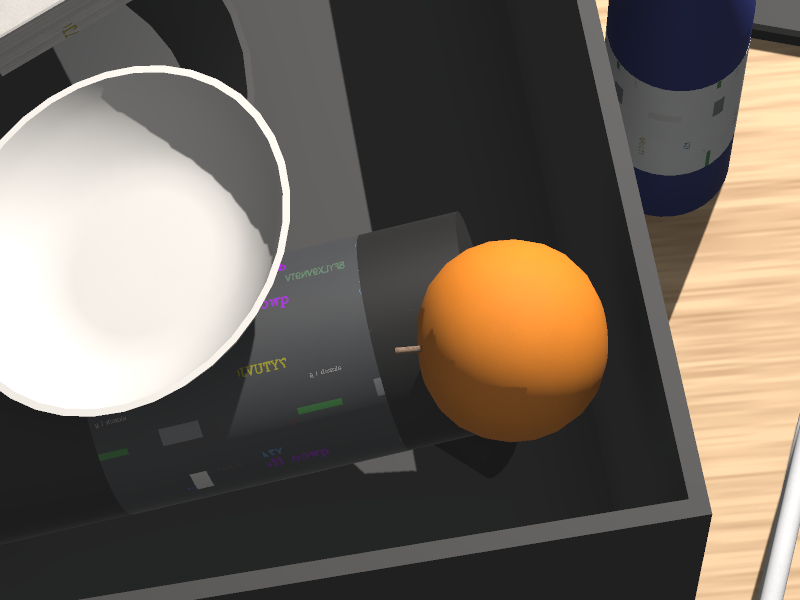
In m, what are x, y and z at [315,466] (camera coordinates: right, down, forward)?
(-0.033, 0.066, 1.261)

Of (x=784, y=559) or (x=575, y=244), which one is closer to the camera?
(x=784, y=559)

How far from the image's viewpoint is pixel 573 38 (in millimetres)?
1243

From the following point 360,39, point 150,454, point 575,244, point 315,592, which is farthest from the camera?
point 360,39

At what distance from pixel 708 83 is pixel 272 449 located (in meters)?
0.240

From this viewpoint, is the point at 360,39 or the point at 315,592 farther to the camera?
the point at 360,39

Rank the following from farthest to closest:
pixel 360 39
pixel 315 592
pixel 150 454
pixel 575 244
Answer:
pixel 360 39
pixel 575 244
pixel 150 454
pixel 315 592

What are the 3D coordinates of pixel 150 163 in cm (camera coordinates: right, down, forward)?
(-9.9, -5.4, 126.7)

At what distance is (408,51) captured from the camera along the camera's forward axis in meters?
1.455

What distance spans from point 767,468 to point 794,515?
164mm

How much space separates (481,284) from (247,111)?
13.0 centimetres

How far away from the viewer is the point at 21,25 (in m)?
1.333

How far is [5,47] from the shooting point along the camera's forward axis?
1.339m

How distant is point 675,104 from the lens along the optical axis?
4.353 ft

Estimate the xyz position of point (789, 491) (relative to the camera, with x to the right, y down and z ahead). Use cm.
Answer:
(14.7, 7.2, 121.0)

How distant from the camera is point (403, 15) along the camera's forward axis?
4.801 ft

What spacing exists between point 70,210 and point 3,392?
0.090 m

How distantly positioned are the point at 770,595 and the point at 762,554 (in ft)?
0.529

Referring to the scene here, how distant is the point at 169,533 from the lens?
1.357m

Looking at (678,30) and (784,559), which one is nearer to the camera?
(784,559)

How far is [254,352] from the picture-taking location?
48.60 inches

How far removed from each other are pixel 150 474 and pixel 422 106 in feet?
0.885

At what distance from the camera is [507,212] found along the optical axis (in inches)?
55.89
